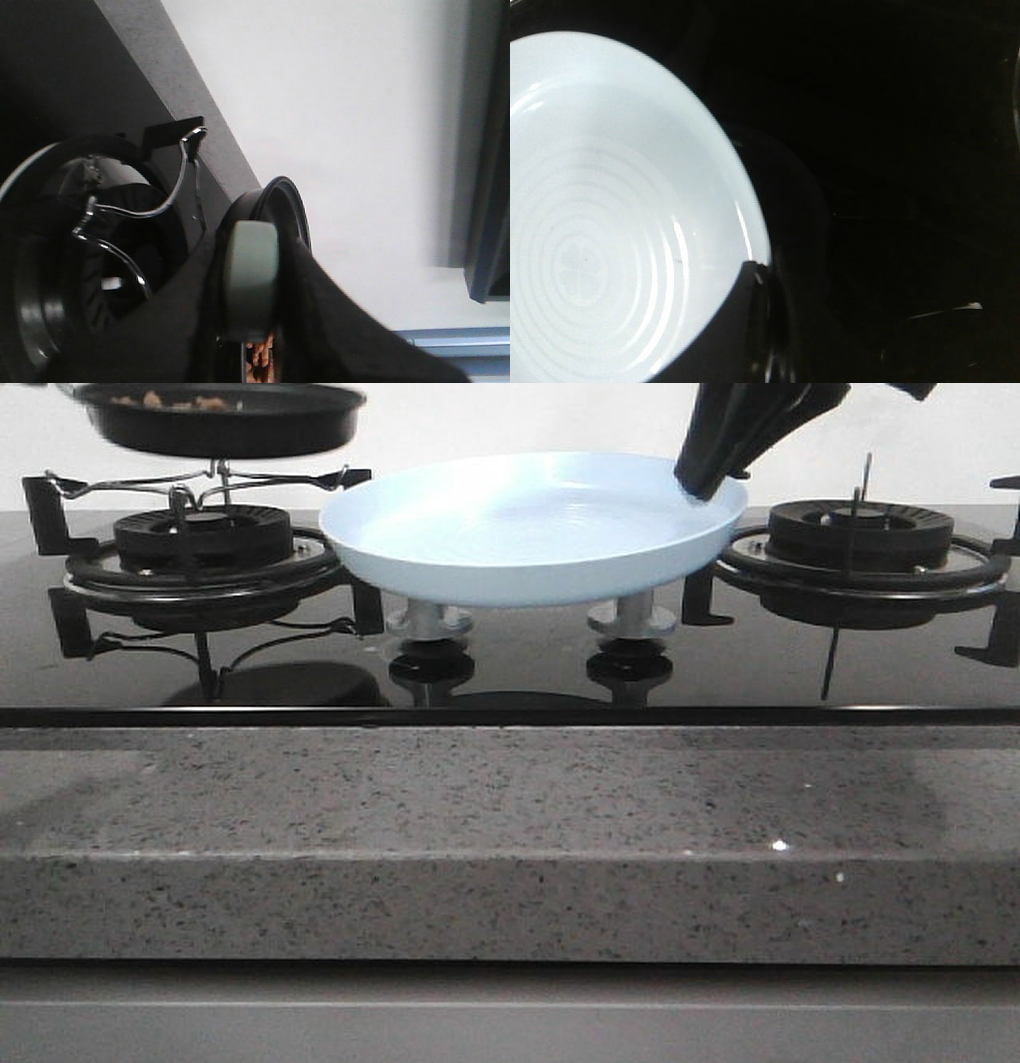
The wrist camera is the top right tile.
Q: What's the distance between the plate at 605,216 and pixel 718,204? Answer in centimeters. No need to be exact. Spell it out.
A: Five centimetres.
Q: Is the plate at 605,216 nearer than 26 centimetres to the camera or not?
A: Yep.
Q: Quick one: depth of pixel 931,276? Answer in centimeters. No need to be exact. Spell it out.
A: Eighteen centimetres.
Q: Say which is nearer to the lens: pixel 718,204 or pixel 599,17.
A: Pixel 718,204.
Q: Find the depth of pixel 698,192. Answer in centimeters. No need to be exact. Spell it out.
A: Fifteen centimetres.
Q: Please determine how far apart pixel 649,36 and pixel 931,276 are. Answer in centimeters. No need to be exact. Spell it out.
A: Nineteen centimetres.
